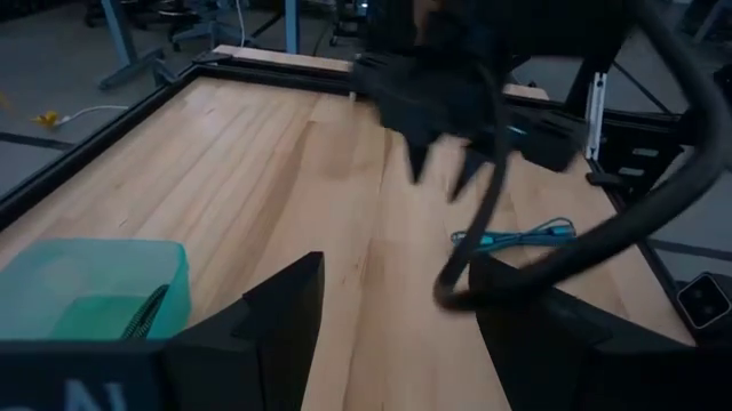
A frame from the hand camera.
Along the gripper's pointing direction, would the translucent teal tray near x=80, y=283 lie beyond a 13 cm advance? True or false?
true
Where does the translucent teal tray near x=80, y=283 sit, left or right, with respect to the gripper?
left
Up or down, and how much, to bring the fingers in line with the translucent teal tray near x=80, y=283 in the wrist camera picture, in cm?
down by 13.4
